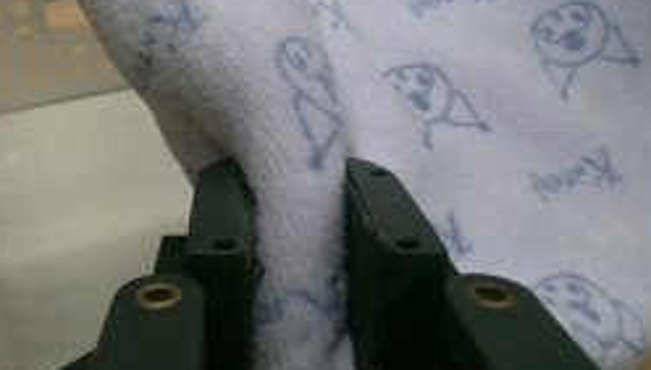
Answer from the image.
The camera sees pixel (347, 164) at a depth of 101 mm.
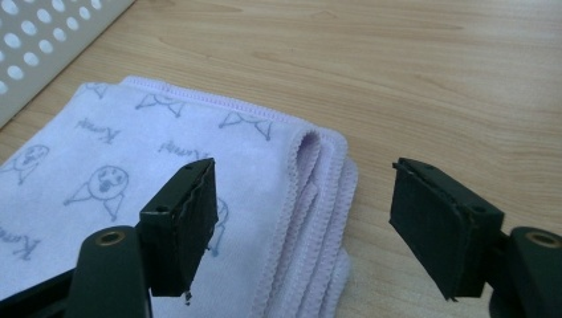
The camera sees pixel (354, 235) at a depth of 135 mm.
